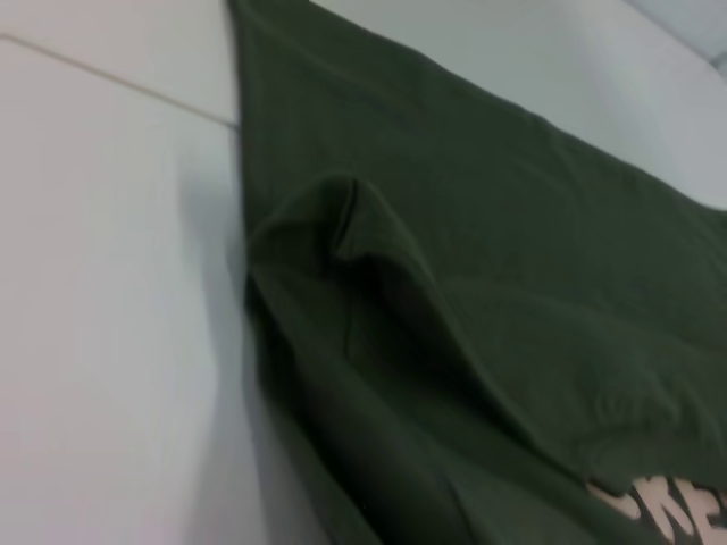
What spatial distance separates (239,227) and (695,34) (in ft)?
3.096

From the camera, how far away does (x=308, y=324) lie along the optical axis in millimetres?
262

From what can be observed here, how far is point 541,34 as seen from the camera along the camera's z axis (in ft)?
2.125

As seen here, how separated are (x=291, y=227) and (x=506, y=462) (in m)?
0.131

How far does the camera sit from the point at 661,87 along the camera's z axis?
2.607 ft

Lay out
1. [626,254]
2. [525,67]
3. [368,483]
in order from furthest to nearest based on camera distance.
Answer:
1. [525,67]
2. [626,254]
3. [368,483]

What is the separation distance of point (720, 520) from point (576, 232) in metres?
0.184

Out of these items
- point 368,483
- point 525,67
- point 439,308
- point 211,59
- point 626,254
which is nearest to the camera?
point 368,483

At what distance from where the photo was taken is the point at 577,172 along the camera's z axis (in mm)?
503

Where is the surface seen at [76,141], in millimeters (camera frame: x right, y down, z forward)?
(-103, -50, 259)

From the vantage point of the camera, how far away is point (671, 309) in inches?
18.39

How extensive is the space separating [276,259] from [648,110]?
571 millimetres

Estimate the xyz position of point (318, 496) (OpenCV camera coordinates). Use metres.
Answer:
(-0.012, 0.070, 0.220)

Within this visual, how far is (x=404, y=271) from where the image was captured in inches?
10.98

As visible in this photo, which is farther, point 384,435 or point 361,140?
point 361,140

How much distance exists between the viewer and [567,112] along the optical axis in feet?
1.873

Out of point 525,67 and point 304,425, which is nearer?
point 304,425

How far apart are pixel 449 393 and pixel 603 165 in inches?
12.65

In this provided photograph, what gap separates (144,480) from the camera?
0.202 m

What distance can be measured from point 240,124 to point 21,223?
4.75 inches

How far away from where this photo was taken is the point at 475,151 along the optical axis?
0.430m

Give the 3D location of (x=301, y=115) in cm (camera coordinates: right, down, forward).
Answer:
(-2.7, -8.1, 34.6)

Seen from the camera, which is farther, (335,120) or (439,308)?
(335,120)
